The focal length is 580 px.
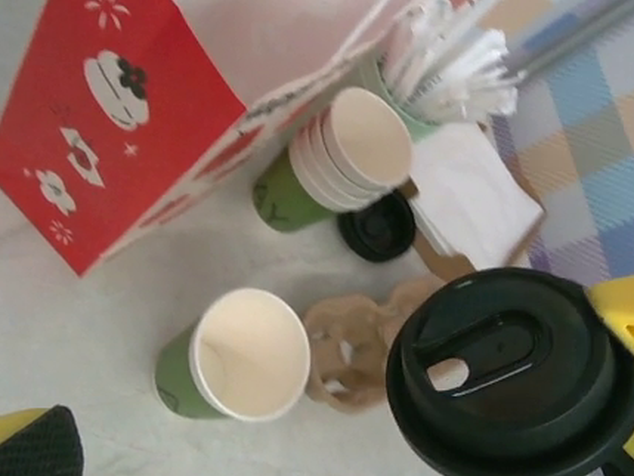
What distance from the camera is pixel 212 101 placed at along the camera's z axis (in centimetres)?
26.8

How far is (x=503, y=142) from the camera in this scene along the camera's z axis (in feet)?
3.142

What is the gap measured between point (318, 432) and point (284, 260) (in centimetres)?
16.3

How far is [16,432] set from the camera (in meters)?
0.083

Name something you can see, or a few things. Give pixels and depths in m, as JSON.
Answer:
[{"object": "takeout coffee cup", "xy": [232, 359], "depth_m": 0.478}, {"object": "brown cardboard carrier", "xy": [352, 349], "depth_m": 0.582}]

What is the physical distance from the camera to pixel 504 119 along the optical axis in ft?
3.170

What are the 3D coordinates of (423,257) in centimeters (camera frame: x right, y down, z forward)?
(12.8, 2.4, 68.8)

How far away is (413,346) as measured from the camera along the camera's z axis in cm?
20.9

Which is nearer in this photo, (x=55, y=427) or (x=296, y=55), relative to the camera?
(x=55, y=427)

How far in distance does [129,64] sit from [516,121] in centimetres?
79.7

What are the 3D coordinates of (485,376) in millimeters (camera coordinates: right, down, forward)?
(57, 47, 195)

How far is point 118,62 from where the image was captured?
0.287 meters

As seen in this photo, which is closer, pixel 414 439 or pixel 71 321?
pixel 414 439

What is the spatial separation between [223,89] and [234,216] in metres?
0.303

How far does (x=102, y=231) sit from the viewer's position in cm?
39.4

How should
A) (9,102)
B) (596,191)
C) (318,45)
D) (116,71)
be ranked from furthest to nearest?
(596,191) → (318,45) → (9,102) → (116,71)

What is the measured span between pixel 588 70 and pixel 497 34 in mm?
424

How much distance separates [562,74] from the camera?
0.885 m
